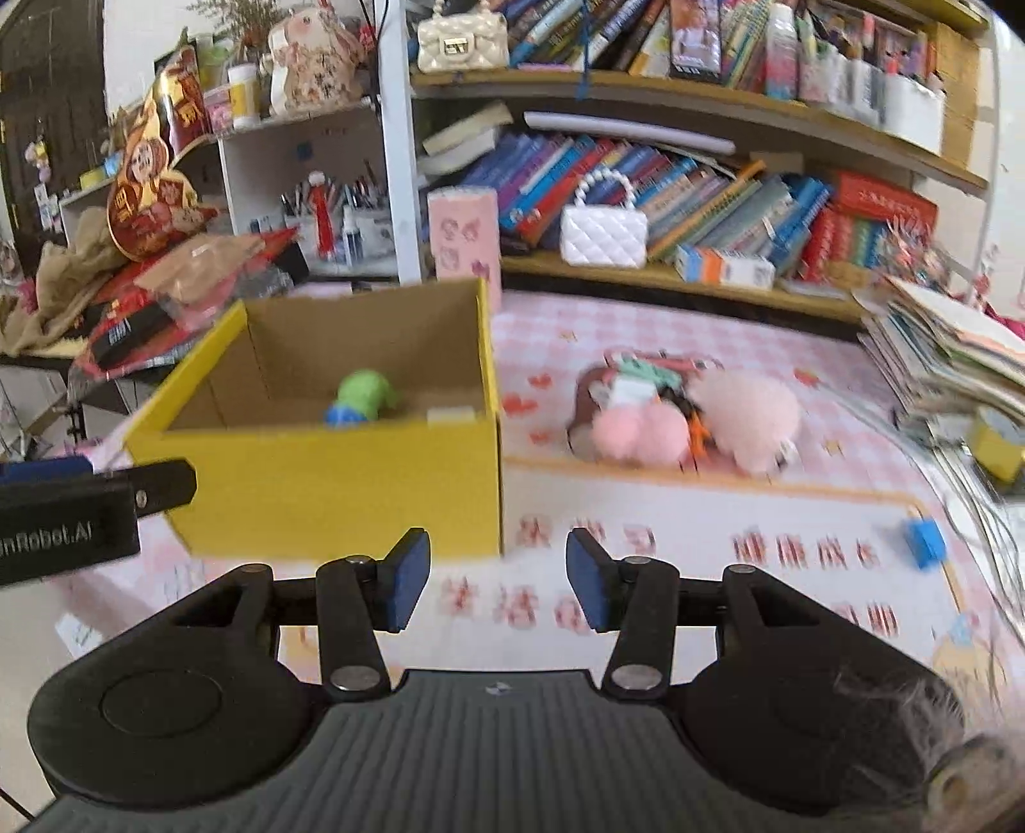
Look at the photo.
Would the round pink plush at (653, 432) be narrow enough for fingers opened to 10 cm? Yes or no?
Yes.
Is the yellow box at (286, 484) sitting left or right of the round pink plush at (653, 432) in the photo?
left
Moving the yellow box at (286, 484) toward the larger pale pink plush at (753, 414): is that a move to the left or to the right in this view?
right
